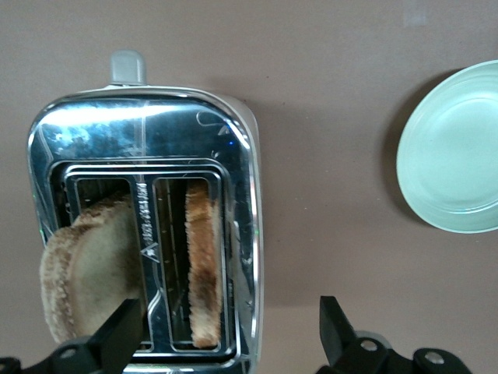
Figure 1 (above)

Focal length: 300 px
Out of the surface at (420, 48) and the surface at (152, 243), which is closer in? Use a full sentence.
Looking at the surface at (420, 48) and the surface at (152, 243), what sits nearer the lens is the surface at (152, 243).
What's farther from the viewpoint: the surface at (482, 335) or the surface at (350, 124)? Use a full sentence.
Of the surface at (482, 335) and the surface at (350, 124), the one sitting further away is the surface at (482, 335).
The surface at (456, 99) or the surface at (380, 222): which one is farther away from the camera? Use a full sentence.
For the surface at (456, 99) versus the surface at (380, 222), the deeper object is the surface at (380, 222).
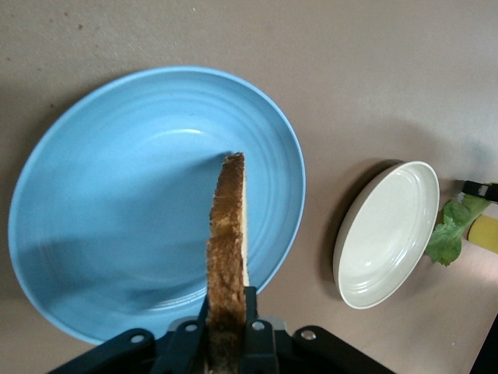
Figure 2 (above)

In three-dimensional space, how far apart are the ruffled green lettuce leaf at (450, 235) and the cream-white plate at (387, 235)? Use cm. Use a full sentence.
Going straight from the ruffled green lettuce leaf at (450, 235) to the cream-white plate at (387, 235) covers 17 centimetres.
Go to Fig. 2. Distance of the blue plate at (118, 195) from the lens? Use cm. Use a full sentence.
The blue plate at (118, 195) is at a depth of 19 centimetres.
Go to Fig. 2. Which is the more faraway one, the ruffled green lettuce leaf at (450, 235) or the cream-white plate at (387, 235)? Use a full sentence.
Checking the ruffled green lettuce leaf at (450, 235) against the cream-white plate at (387, 235), the farther from the camera turns out to be the ruffled green lettuce leaf.
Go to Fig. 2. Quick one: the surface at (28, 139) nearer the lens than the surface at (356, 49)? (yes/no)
Yes.
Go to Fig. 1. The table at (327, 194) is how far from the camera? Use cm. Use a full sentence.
The z-distance from the camera to the table at (327, 194) is 39 centimetres.
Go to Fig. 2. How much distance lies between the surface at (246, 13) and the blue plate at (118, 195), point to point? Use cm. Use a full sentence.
Measured point to point, the surface at (246, 13) and the blue plate at (118, 195) are 15 centimetres apart.
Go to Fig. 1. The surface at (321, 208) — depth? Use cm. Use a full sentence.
The surface at (321, 208) is at a depth of 39 centimetres.
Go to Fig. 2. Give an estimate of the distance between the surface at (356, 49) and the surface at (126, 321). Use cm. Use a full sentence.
A string stretched from the surface at (356, 49) to the surface at (126, 321) would measure 30 centimetres.
